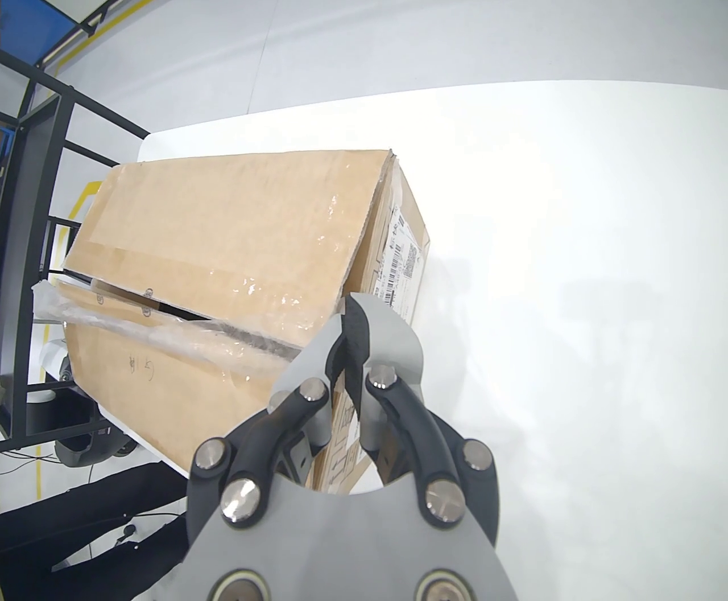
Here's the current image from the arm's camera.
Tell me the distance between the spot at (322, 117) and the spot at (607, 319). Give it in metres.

0.405 m

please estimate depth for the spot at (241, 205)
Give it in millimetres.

182 mm

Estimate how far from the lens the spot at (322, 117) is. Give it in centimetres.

36.9 cm

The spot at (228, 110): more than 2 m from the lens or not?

nope

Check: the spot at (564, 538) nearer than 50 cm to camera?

yep

